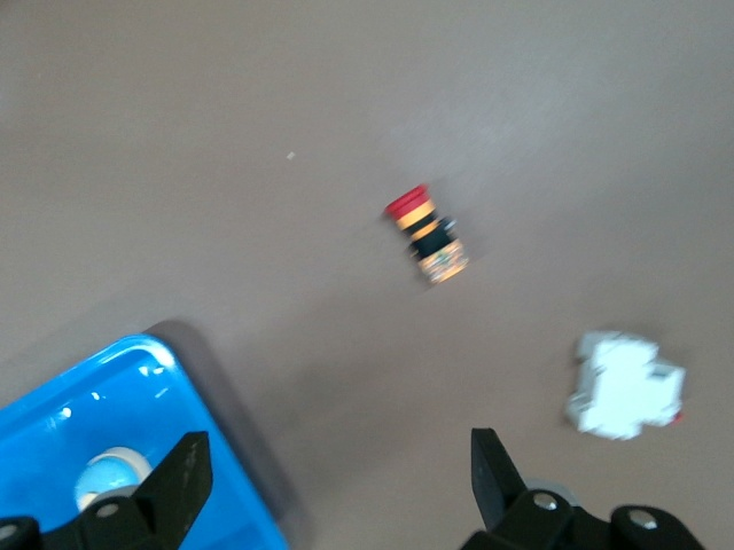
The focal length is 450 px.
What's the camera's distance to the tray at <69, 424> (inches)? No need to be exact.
17
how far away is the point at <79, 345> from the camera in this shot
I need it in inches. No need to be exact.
17
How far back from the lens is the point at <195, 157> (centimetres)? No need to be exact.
40
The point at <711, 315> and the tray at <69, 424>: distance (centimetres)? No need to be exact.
60
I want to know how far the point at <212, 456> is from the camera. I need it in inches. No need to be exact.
17
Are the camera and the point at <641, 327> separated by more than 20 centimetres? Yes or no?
Yes
